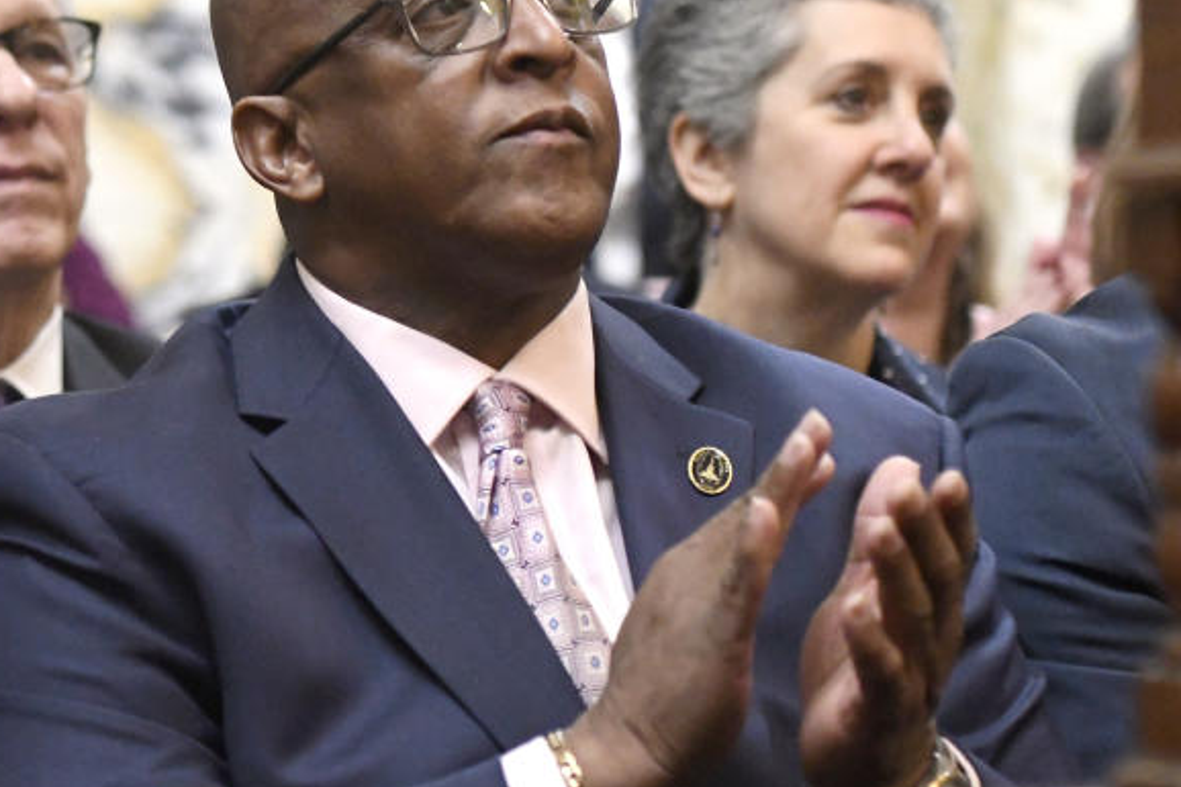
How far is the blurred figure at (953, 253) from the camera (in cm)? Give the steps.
Edges: (964, 130), (892, 337)
Real size ~ 28.7 cm
Size in pixels = sqrt((964 - 892)**2 + (337 - 130)**2) = 219 px
Focal length ~ 5520 px
Depth = focal length * real size / size in pixels = 5520 * 28.7 / 219 = 723.4 cm
